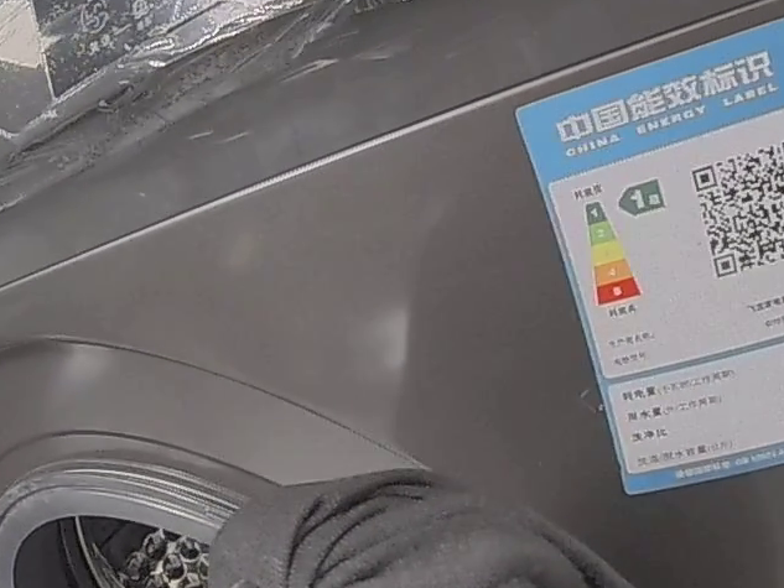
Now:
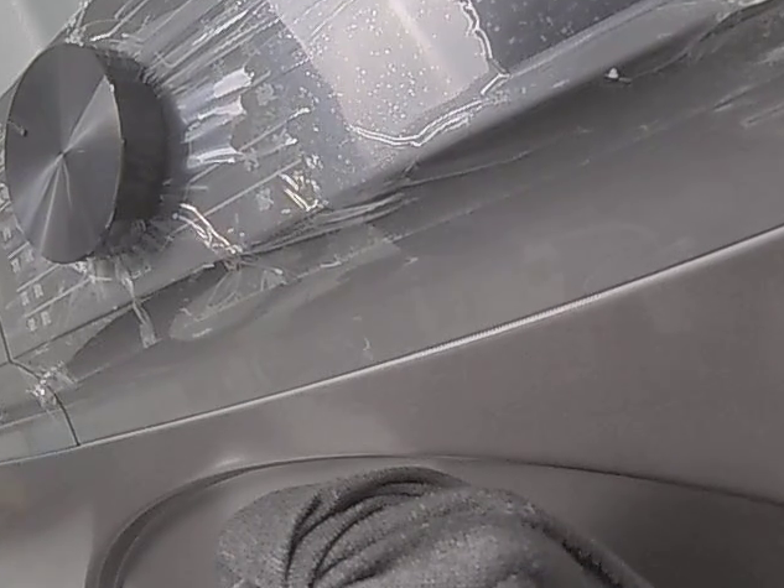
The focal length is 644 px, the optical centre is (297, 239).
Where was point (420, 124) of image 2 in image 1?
[22, 127]
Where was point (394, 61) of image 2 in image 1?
[12, 85]
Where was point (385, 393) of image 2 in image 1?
[33, 296]
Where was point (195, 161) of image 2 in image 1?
out of view
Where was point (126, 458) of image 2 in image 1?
out of view
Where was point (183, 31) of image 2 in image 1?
out of view
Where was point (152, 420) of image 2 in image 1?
out of view
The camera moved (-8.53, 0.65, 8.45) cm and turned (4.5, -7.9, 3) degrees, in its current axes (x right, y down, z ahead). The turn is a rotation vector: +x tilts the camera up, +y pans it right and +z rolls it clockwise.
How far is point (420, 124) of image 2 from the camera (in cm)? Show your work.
Same point in image 1: (22, 127)
Lens distortion: too large to triangulate
Depth by eye ≈ 12.2 cm
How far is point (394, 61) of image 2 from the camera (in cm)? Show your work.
Same point in image 1: (12, 85)
Lens distortion: too large to triangulate
Depth by eye ≈ 12.4 cm
